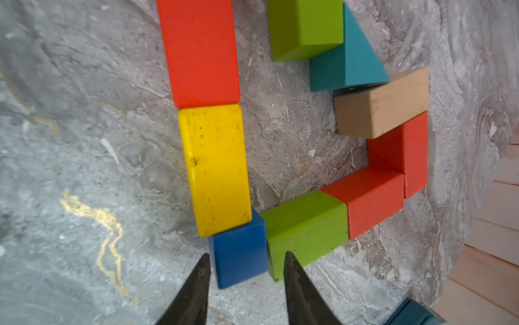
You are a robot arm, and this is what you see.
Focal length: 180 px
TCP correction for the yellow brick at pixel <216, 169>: Left 1.7 cm, up 4.5 cm.
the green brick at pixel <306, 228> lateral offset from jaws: Right 3.5 cm.
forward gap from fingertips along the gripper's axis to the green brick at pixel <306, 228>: 2.2 cm.
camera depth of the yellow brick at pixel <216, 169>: 8.7 cm.
